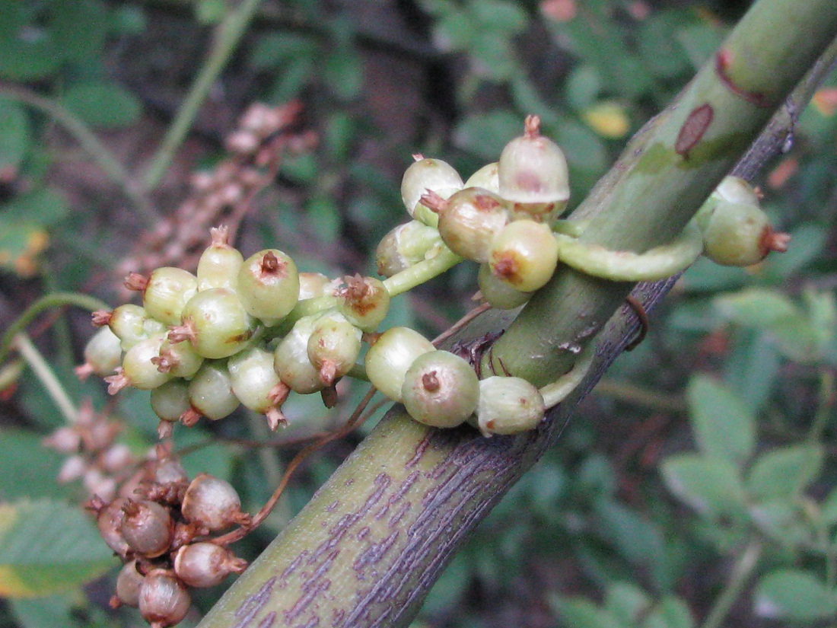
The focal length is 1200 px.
more distant of the green leaf at (720, 420) / pixel (609, 244): green leaf at (720, 420)
more distant of pixel (274, 274) / pixel (632, 83): pixel (632, 83)
more distant of the fruit capsule at (534, 174) / pixel (47, 9): pixel (47, 9)
the fruit capsule at (534, 174) distance from the green leaf at (720, 420) (mm): 123
